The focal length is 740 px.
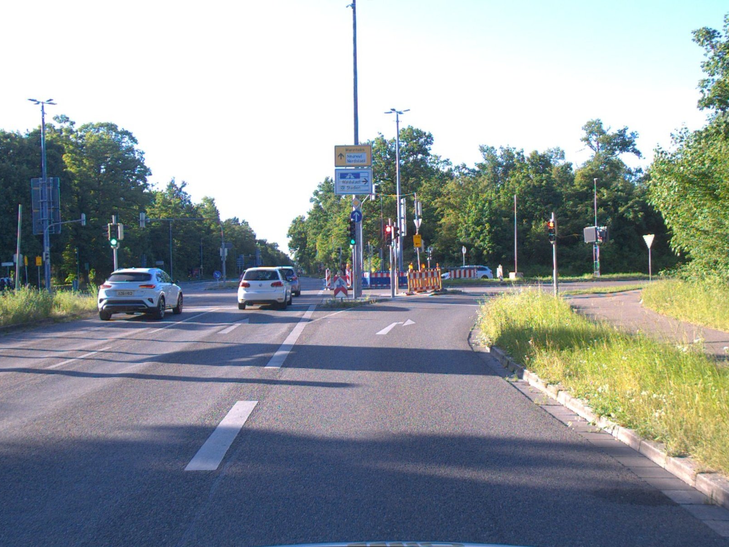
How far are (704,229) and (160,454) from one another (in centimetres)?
1651

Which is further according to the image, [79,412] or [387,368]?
[387,368]

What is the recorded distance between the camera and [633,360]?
343 inches

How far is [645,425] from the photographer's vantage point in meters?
6.51

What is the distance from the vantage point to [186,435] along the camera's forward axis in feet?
22.5

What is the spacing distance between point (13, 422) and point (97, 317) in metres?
14.1

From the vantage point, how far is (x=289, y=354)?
13.3 metres

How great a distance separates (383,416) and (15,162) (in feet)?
264

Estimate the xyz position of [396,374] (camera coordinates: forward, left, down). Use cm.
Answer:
(1082, -47, 141)

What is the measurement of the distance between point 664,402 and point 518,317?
334 inches

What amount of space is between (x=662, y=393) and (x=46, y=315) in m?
18.3

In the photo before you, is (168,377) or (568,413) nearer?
(568,413)

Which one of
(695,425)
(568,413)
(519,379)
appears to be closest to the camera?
(695,425)

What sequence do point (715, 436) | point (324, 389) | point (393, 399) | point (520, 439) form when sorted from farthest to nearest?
point (324, 389) → point (393, 399) → point (520, 439) → point (715, 436)

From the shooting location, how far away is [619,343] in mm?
9819

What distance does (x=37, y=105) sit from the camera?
5716 cm

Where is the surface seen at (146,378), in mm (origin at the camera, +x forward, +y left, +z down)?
(10660, 3160, 1442)

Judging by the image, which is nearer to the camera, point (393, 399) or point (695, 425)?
point (695, 425)

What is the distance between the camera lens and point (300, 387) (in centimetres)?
965

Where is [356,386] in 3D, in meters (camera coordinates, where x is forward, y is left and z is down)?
(9.78, 0.11, 1.43)

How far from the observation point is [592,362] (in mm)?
9704

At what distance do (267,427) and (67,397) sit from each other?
3.38 metres

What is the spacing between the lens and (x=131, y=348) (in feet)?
47.6
